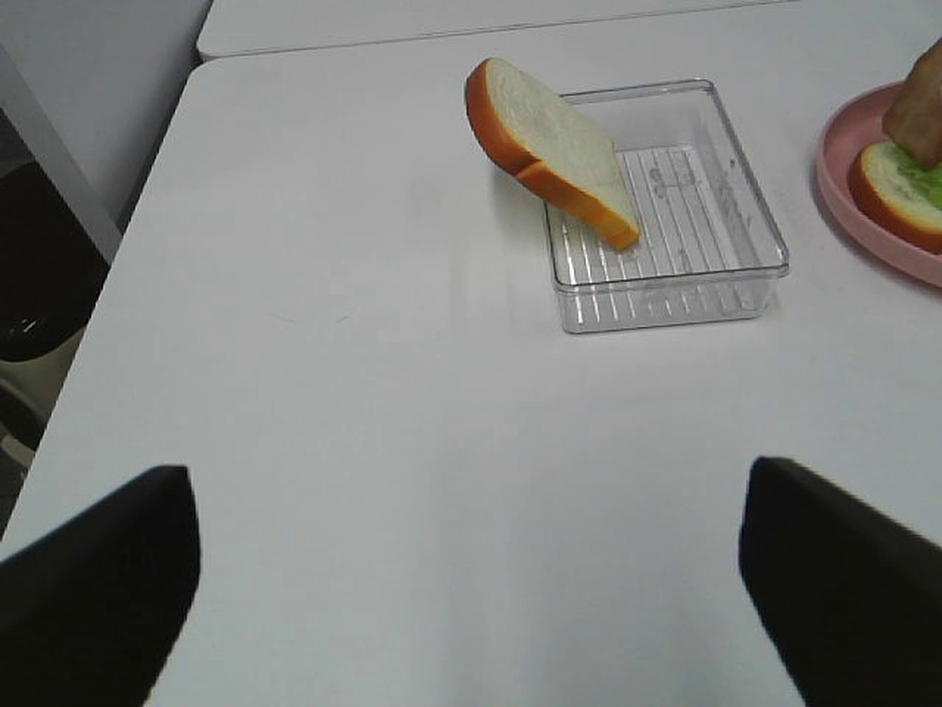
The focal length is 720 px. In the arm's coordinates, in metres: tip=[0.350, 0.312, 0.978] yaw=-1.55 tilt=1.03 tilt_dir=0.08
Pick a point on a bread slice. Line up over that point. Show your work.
Bread slice: at (535, 136)
Going straight down, the gripper lands: below the picture
Offset right in the picture ≈ 0.027 m
Offset up in the picture ≈ 0.309 m
Picture right, in the arm's axes = (cos(yaw), sin(yaw)) = (cos(-1.55), sin(-1.55)) = (0.021, -1.000)
Picture up, in the arm's axes = (-sin(yaw), cos(yaw)) = (1.000, 0.021)
Move = offset right * picture right + offset up * picture up = 0.027 * (0.021, -1.000) + 0.309 * (1.000, 0.021) = (0.310, -0.021) m
Goal = tip + move = (0.350, 0.312) + (0.310, -0.021) = (0.660, 0.291) m
Length of the move = sqrt(0.310^2 + (-0.021)^2) = 0.311 m
Lined up before the move (within 0.02 m)? 0.311 >= 0.02, so no
